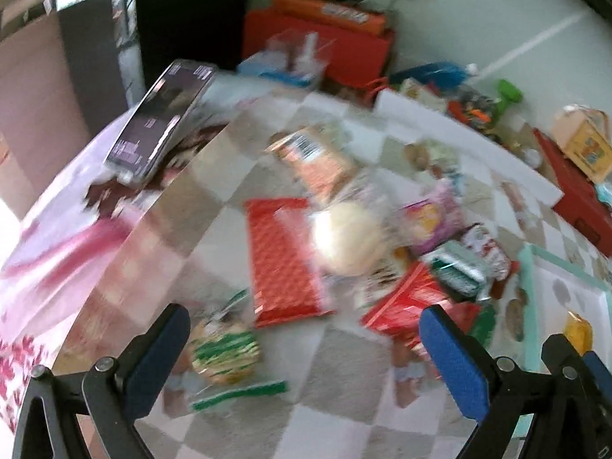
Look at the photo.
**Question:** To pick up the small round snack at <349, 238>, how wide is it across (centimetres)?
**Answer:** 5.2 centimetres.

